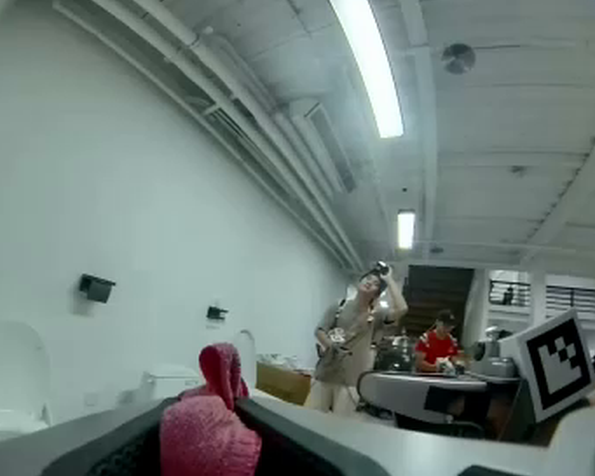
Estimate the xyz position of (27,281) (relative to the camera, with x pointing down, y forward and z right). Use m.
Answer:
(0.178, 0.808, -1.262)

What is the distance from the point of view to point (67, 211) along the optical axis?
1.028 metres

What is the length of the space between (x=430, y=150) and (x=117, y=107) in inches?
97.89

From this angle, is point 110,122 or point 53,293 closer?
point 53,293

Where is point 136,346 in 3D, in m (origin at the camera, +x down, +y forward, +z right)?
(0.696, 1.371, -0.995)

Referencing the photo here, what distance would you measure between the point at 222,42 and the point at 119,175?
3.829 feet

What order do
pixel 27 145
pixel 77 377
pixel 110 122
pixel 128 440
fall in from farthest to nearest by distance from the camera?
pixel 110 122 → pixel 77 377 → pixel 27 145 → pixel 128 440

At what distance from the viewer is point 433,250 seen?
4418 millimetres

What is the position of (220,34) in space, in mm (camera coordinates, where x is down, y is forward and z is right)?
(-1472, 1619, -434)

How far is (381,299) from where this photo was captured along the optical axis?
2105 millimetres

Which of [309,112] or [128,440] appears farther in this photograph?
[309,112]

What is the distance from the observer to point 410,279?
16.226 ft

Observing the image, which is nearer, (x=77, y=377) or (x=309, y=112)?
(x=77, y=377)

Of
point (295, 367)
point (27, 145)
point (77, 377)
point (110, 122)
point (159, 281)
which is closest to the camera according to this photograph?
point (27, 145)

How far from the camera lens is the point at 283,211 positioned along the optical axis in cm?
326.8

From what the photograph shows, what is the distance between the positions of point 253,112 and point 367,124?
102.5cm

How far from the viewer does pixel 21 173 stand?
80.8 centimetres

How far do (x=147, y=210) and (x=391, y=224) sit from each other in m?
3.265

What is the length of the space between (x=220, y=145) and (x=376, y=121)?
1270mm

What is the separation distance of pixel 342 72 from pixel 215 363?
2.235 m

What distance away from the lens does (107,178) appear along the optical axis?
4.123 feet

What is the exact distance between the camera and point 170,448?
6.3 cm

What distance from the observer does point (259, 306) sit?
8.968 feet
